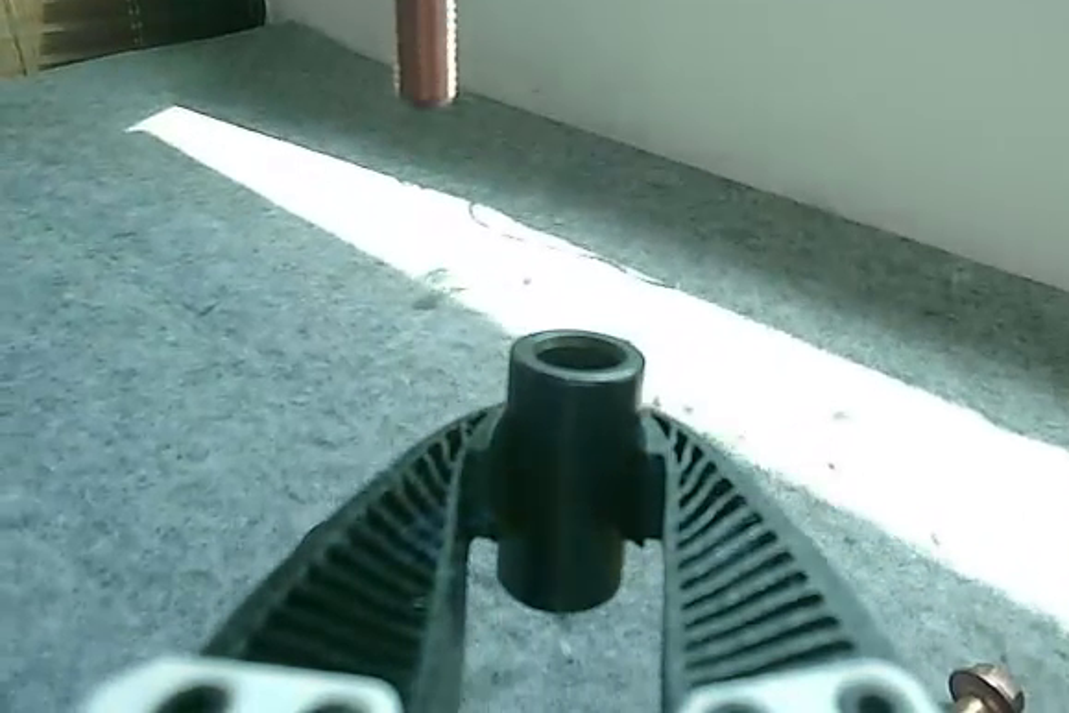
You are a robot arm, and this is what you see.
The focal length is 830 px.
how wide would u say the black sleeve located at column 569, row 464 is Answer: 0.023 metres
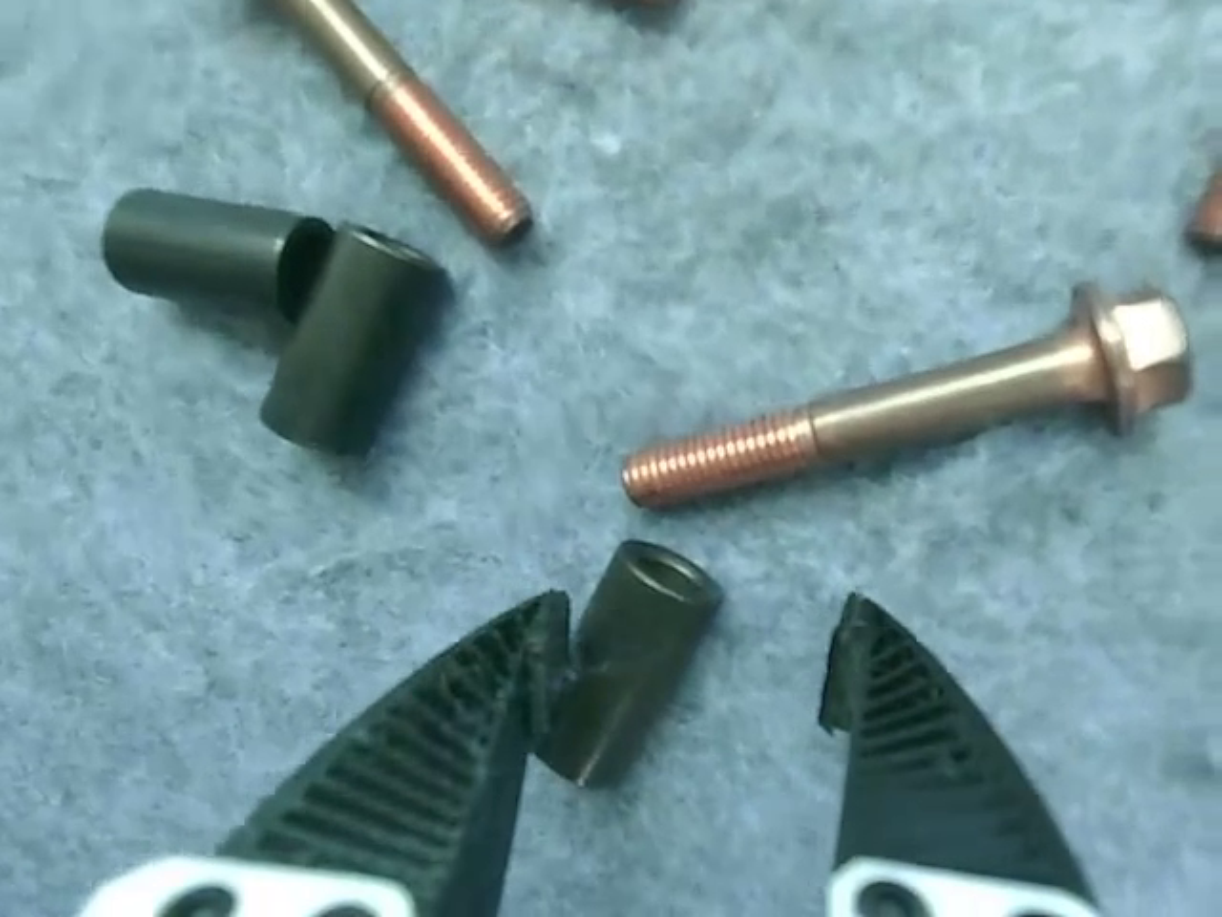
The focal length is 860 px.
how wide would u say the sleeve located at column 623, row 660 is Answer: 0.016 metres
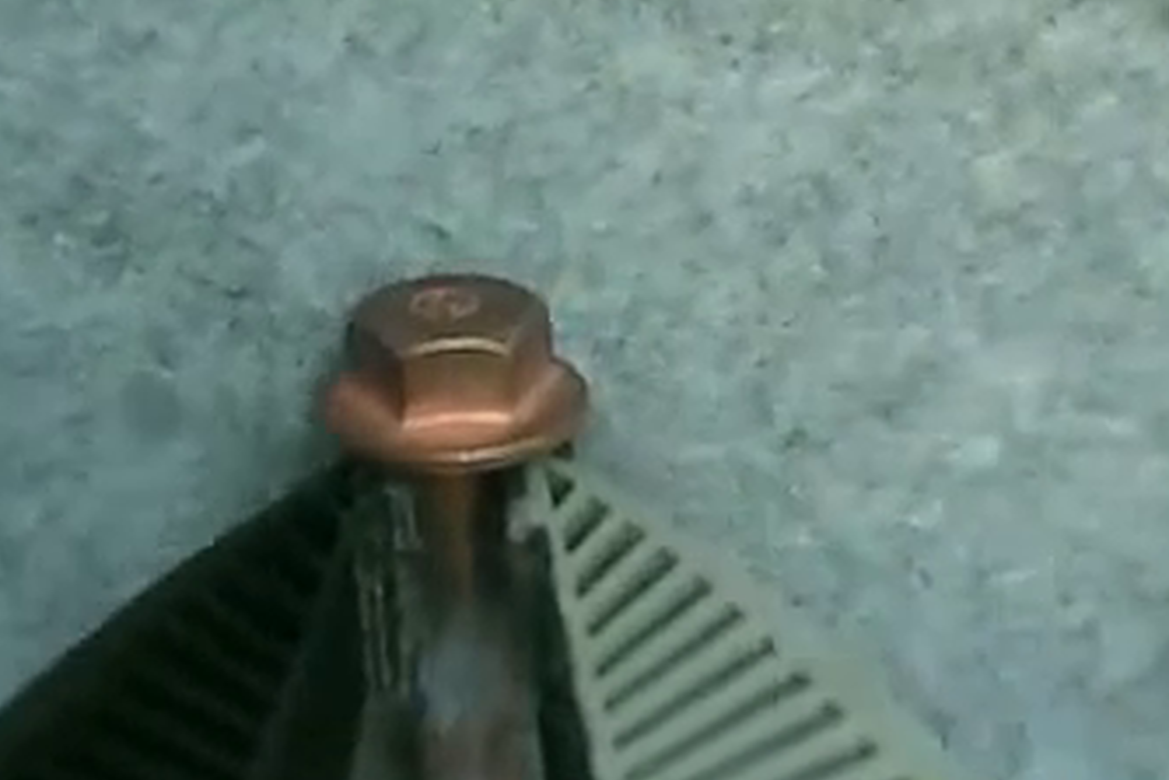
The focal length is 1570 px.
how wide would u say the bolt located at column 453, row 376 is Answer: 0.018 metres
